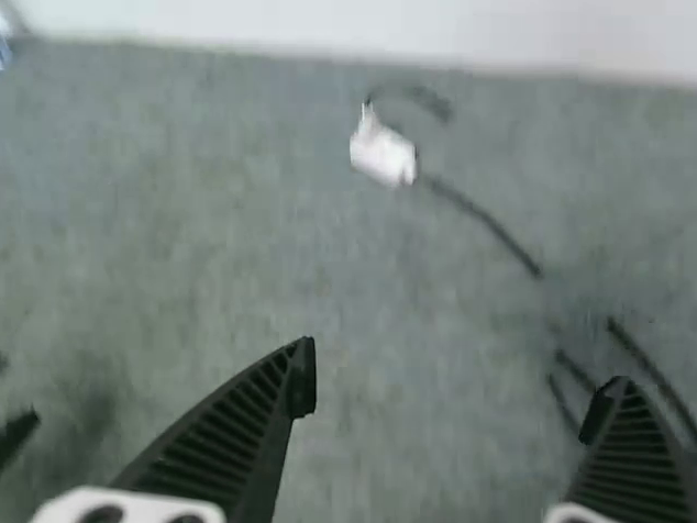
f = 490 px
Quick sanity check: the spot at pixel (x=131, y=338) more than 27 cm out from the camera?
yes
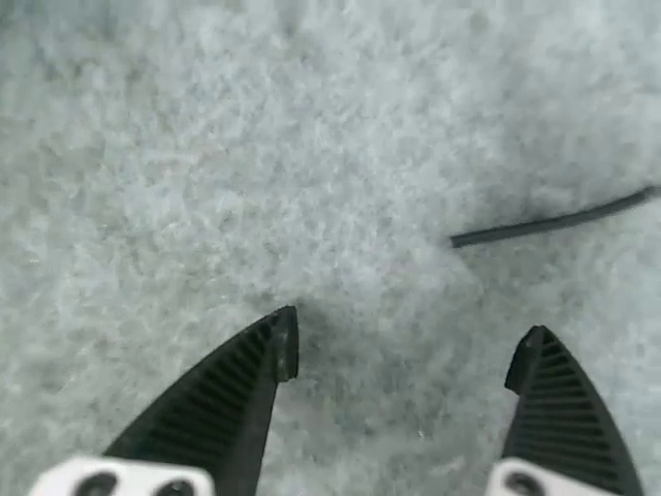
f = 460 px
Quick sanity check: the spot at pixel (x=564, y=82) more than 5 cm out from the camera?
yes
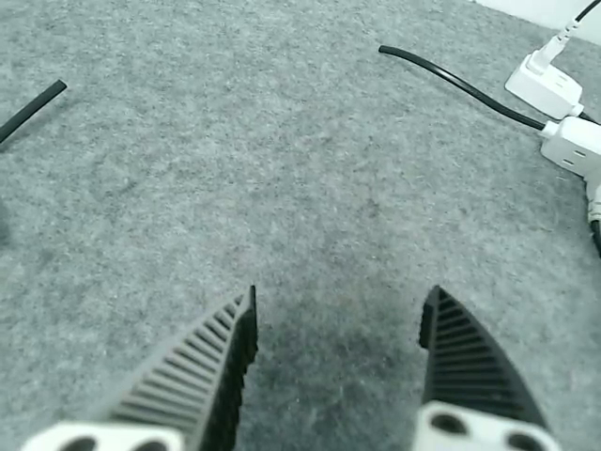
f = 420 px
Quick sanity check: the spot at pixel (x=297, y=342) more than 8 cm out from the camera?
yes
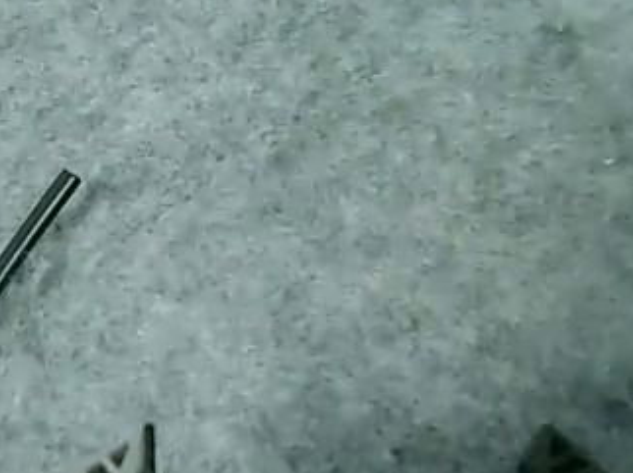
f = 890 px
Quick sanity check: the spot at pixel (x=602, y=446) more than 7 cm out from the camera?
yes
